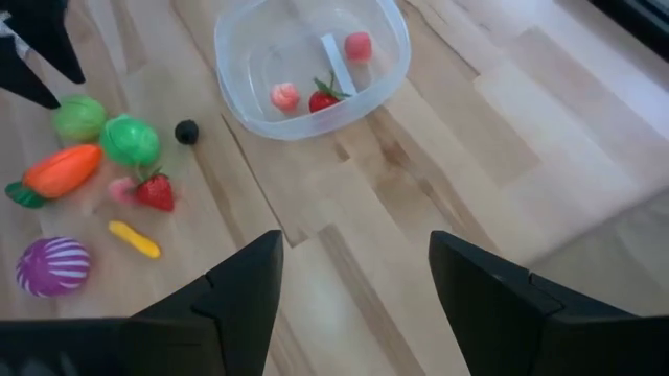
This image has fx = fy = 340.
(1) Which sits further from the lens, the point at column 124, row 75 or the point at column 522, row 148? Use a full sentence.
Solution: Comparing the point at column 522, row 148 with the point at column 124, row 75, the object at greater depth is the point at column 124, row 75.
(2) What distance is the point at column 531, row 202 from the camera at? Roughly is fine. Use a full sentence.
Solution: From the lens, the point at column 531, row 202 is about 0.28 m away.
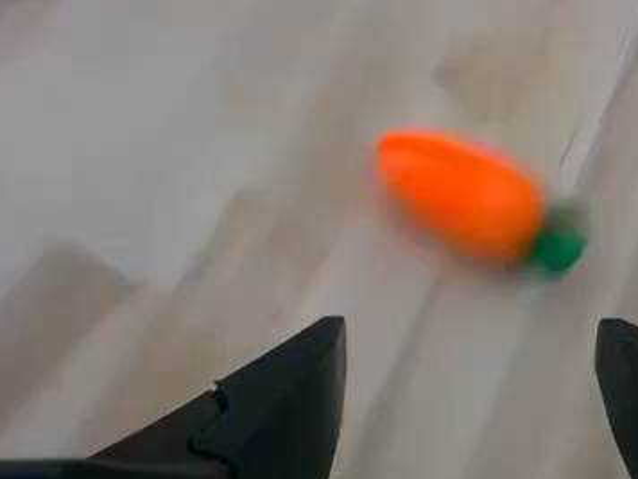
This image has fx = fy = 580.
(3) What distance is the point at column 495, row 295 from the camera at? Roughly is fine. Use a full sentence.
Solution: From the lens, the point at column 495, row 295 is about 0.25 m away.
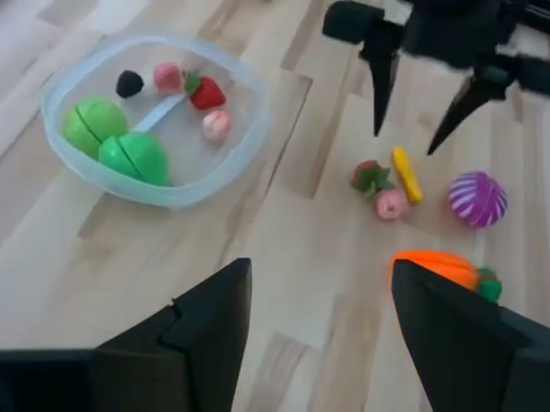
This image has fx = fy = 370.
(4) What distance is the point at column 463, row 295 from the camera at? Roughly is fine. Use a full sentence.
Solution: From the lens, the point at column 463, row 295 is about 0.08 m away.
